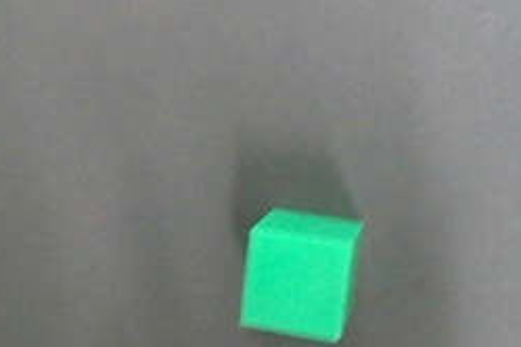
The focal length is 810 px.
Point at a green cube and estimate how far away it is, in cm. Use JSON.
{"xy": [304, 253], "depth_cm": 27.7}
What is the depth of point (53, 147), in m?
0.325
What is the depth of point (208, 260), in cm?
31.7
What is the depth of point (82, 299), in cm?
33.3
